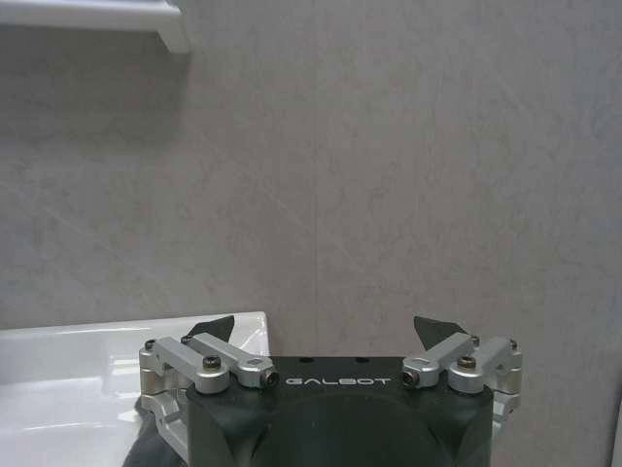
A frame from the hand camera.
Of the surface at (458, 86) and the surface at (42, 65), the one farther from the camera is the surface at (458, 86).
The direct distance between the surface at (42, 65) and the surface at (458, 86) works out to 568 mm.
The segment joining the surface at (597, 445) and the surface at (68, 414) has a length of 937 mm.
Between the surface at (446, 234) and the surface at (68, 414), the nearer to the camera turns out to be the surface at (68, 414).
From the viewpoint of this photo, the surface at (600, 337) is 707 mm away.
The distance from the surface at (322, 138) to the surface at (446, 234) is 255 mm.
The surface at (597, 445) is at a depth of 752 mm.
